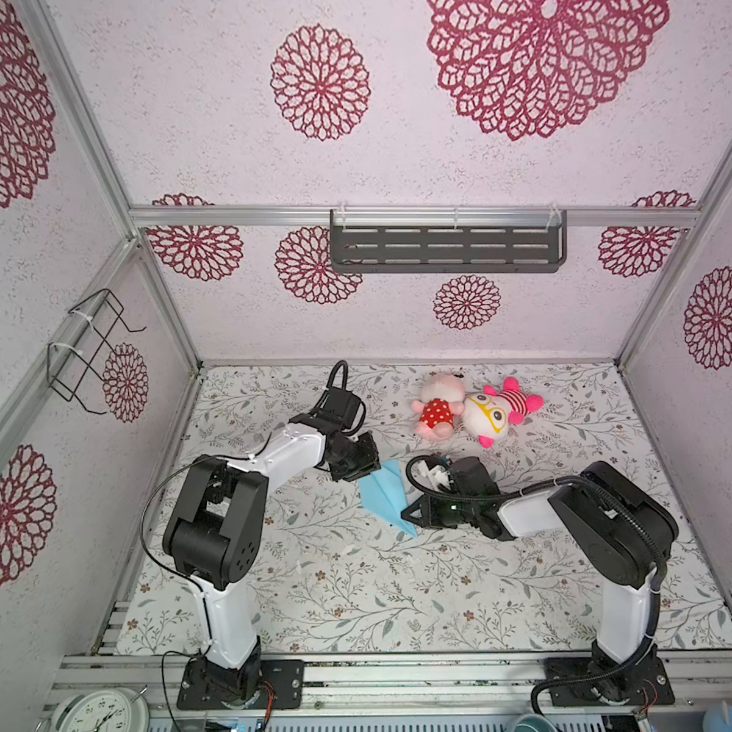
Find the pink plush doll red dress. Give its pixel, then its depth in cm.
(442, 395), 108.2 cm
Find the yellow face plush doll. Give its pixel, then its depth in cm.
(487, 413), 102.6 cm
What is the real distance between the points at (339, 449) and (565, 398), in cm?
67.8
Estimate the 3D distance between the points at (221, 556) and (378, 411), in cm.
67.2
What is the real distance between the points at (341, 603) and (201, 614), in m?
0.318
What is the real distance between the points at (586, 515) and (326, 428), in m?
0.383
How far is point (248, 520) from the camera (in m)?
0.504
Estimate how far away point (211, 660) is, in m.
0.643
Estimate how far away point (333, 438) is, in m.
0.721
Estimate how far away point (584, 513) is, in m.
0.536
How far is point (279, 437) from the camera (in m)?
0.650
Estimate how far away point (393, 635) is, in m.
0.807
